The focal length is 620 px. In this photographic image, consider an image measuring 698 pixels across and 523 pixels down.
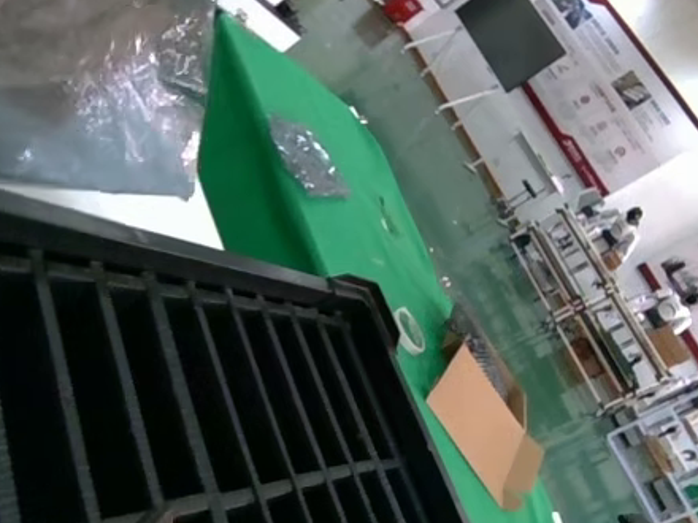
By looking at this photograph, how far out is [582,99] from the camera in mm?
6450

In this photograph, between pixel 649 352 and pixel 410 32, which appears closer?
pixel 649 352

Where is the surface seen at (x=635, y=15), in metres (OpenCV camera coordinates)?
(3.063, -2.641, 6.562)

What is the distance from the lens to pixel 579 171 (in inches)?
251.38

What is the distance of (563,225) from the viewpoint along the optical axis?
6.162 m

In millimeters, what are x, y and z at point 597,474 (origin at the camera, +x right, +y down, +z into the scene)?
(1955, 1681, 4841)

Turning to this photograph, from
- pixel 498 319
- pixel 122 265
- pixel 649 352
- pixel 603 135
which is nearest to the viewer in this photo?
pixel 122 265

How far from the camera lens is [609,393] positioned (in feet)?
18.544

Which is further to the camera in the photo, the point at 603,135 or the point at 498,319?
the point at 603,135

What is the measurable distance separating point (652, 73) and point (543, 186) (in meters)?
1.569

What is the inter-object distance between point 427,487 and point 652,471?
5.761 metres

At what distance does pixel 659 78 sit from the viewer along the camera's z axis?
618.9 cm

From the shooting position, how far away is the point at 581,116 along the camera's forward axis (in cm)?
644.0

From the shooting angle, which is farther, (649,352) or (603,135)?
(603,135)

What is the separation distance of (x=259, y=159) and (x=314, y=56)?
3.699 meters

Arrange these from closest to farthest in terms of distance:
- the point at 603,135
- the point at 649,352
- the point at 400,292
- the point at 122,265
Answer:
the point at 122,265 → the point at 400,292 → the point at 649,352 → the point at 603,135

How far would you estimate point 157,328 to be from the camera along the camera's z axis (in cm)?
38.7

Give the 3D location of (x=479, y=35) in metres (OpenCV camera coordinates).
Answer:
(1.385, -2.393, 6.547)

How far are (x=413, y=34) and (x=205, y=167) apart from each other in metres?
6.162

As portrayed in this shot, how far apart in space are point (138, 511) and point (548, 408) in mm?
4761

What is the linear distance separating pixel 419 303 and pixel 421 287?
0.251 ft

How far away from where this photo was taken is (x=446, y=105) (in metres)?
6.621

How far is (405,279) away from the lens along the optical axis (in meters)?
1.321
